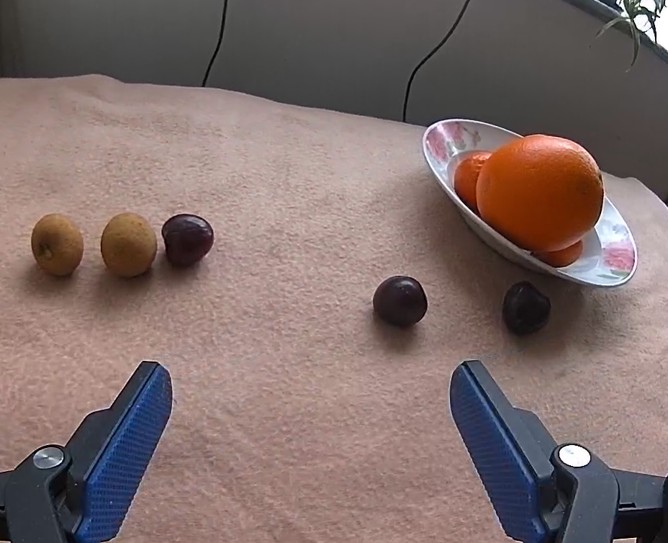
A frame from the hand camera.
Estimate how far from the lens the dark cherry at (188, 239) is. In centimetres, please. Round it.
Looks like 19 cm.

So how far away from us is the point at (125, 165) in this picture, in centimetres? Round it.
Its depth is about 23 cm.

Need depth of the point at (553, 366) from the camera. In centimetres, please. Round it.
21 cm, roughly.

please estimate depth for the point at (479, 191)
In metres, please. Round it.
The depth is 0.24 m.

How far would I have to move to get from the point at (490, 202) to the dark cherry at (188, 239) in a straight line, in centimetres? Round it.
Roughly 16 cm.

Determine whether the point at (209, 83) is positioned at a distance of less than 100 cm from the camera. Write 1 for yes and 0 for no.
1

